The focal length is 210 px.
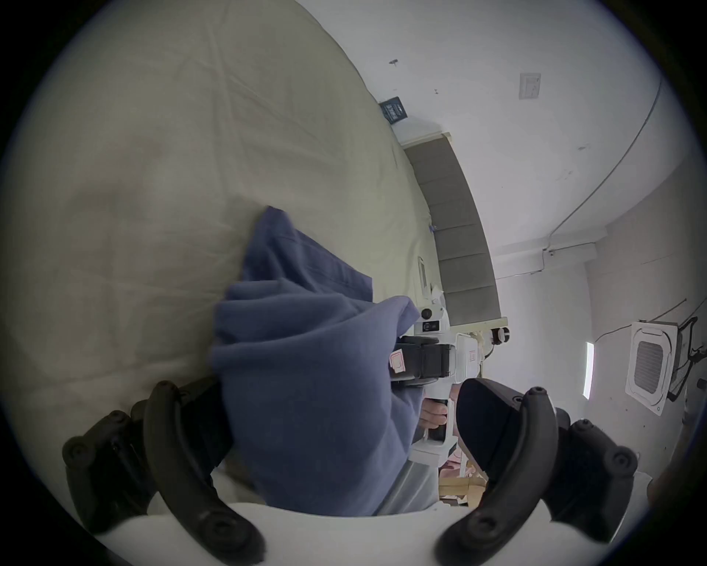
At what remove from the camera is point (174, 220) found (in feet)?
0.212

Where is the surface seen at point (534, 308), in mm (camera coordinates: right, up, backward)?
(4165, -582, -3637)

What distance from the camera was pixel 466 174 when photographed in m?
1.540

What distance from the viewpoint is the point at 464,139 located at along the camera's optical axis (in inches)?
43.94

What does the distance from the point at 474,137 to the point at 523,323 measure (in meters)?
4.453

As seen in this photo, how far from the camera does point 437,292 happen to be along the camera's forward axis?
0.803 m

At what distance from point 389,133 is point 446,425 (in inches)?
38.76

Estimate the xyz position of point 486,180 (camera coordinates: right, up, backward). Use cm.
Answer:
(128.7, 100.1, -160.5)

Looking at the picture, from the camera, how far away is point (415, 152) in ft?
3.571

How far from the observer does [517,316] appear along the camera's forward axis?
380.4 centimetres

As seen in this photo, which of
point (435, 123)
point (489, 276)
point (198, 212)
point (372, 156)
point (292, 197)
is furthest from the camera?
point (435, 123)

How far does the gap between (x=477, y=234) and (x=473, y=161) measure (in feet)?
3.154

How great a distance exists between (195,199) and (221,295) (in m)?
0.048

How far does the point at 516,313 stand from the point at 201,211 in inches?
212.24

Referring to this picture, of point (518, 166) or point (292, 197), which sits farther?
point (518, 166)

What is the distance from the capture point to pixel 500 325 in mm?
801

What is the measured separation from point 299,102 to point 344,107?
0.590 feet

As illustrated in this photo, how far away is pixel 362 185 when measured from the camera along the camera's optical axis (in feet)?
0.927

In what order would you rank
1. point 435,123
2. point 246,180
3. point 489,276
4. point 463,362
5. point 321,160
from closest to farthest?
point 246,180, point 321,160, point 463,362, point 489,276, point 435,123

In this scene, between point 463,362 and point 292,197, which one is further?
point 463,362

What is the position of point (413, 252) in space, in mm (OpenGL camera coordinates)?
(166, 88, -567)

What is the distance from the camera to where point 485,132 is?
101.5 cm
